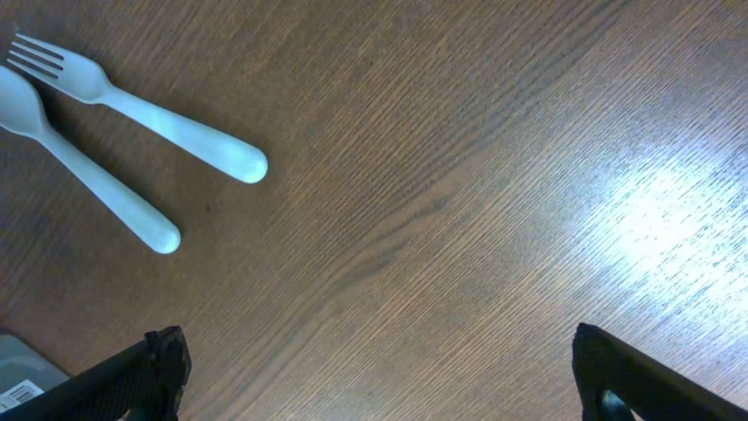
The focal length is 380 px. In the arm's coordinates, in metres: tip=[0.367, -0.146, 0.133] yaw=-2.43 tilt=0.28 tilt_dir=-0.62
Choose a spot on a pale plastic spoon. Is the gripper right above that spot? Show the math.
Pale plastic spoon: at (25, 122)
Where the gripper would land: (387, 230)
Offset right in the image ≈ -0.221 m
Offset up in the image ≈ 0.065 m
Image right, in the arm's axes = (cos(yaw), sin(yaw)) = (cos(-2.43), sin(-2.43)) = (-0.757, -0.653)
Image up, in the arm's axes = (-sin(yaw), cos(yaw)) = (0.653, -0.757)
Move = offset right × image right + offset up × image up = -0.221 × (-0.757, -0.653) + 0.065 × (0.653, -0.757) = (0.210, 0.095) m
Target = tip + move = (0.367, -0.146) + (0.210, 0.095) = (0.577, -0.051) m
Length of the move = √(0.210² + 0.095²) = 0.230 m
Lined up (within 0.02 m)? 0.230 ≥ 0.02, so no
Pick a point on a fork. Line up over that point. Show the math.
Fork: at (78, 80)
Where the gripper would land: (387, 230)
Offset right in the image ≈ -0.184 m
Offset up in the image ≈ 0.090 m
Image right, in the arm's axes = (cos(yaw), sin(yaw)) = (cos(-2.43), sin(-2.43)) = (-0.757, -0.653)
Image up, in the arm's axes = (-sin(yaw), cos(yaw)) = (0.653, -0.757)
Move = offset right × image right + offset up × image up = -0.184 × (-0.757, -0.653) + 0.090 × (0.653, -0.757) = (0.198, 0.052) m
Target = tip + move = (0.367, -0.146) + (0.198, 0.052) = (0.565, -0.094) m
Length of the move = √(0.198² + 0.052²) = 0.205 m
Already lined up (within 0.02 m)? 0.205 ≥ 0.02, so no
